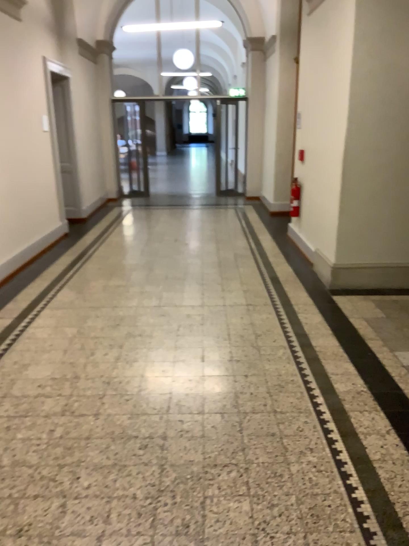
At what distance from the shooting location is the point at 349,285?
14.9 ft

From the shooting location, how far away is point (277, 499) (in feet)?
6.56

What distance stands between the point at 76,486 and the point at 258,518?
0.82 metres

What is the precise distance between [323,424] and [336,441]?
14cm

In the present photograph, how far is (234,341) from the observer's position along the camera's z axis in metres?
3.44

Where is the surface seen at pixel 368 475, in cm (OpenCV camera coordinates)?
(76, 96, 211)

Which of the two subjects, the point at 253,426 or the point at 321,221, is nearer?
the point at 253,426

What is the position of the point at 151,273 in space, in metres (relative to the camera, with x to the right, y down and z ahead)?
(-0.57, 0.07, 4.99)

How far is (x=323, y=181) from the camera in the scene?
15.3ft

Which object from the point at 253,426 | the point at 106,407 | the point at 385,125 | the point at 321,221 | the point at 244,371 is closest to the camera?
the point at 253,426

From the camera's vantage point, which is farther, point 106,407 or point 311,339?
point 311,339

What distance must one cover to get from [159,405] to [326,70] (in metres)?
3.79

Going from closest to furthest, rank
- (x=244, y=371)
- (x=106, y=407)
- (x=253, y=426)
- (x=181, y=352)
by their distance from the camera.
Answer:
(x=253, y=426)
(x=106, y=407)
(x=244, y=371)
(x=181, y=352)

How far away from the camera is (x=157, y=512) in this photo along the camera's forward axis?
194 centimetres

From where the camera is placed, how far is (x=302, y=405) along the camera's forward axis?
2.64 meters

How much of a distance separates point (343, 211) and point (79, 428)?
10.0 ft

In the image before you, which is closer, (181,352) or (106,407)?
(106,407)

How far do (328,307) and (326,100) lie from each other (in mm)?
2128

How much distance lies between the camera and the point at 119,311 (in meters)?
4.00

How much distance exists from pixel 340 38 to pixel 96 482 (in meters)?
4.03

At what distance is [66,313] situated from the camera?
3955 millimetres

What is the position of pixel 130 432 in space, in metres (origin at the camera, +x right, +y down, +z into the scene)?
(-0.39, 0.88, 2.42)

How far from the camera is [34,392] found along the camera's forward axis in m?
2.81
